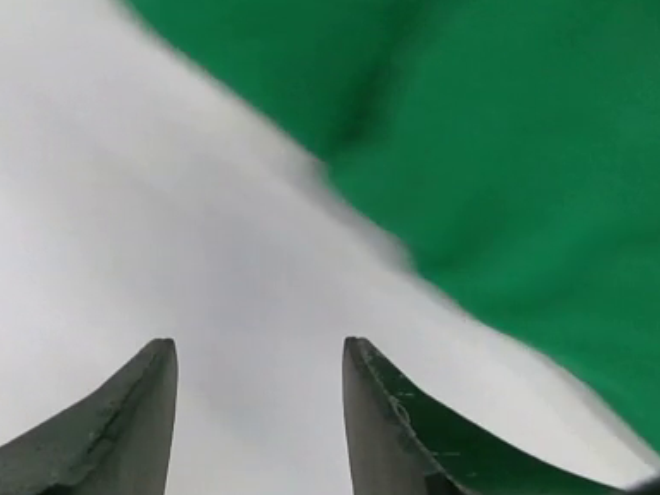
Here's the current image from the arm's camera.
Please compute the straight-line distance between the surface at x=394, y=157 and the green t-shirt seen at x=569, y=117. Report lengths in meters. 0.047m
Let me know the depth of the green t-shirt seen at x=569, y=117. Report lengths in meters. 0.188m
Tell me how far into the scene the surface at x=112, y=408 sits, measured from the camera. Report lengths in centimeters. 9.9cm
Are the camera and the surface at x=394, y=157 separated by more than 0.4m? No
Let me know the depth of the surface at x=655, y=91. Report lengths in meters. 0.185m
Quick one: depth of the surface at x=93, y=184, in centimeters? 22.6cm
